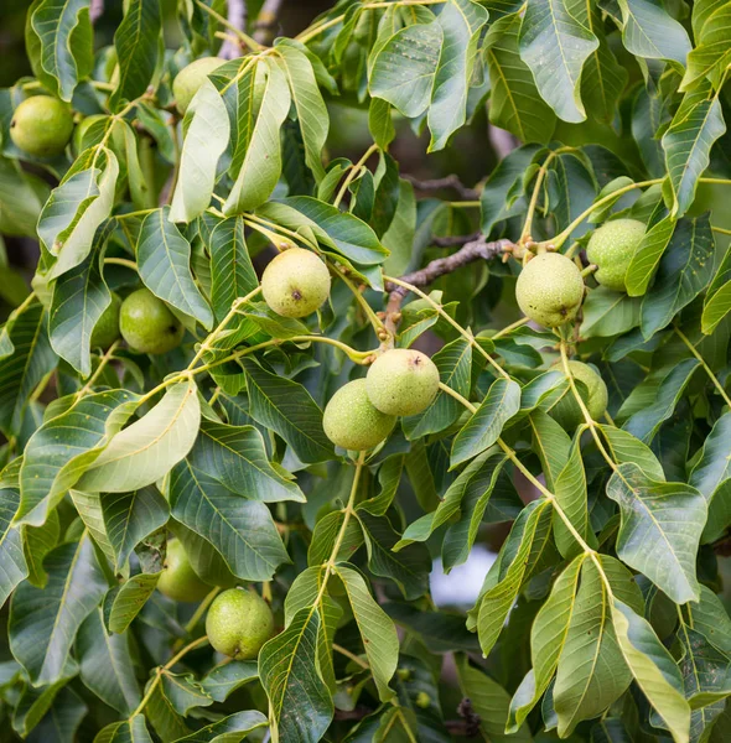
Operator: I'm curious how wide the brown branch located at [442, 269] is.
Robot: 0.012 m.
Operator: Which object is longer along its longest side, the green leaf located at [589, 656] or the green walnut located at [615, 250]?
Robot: The green leaf.
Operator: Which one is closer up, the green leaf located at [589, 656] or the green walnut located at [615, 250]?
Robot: The green leaf.
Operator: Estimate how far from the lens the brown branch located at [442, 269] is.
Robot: 1.005 m.
